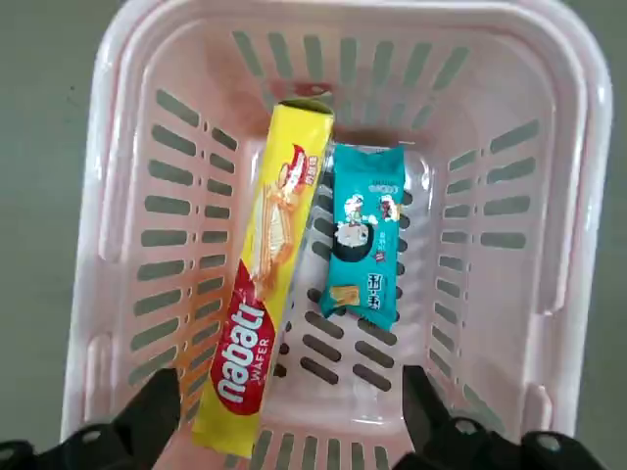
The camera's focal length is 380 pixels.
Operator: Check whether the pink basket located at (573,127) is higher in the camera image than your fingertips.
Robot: Yes.
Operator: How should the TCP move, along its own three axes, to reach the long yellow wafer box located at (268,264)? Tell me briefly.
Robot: It's 0.6 in left, 1.3 in up and 2.0 in forward.
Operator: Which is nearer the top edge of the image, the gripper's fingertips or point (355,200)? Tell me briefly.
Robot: Point (355,200) is nearer the top of the image than the gripper's fingertips.
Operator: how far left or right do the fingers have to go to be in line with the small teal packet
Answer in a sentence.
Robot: The sideways correction needed to align the end effector with the small teal packet is 1.7 in right.
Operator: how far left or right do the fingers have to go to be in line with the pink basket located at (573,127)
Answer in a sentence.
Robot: The sideways correction needed to align the end effector with the pink basket is 4.2 in right.
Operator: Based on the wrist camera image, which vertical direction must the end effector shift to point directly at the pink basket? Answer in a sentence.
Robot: The gripper, to aim squarely at the pink basket, must move in the image up.
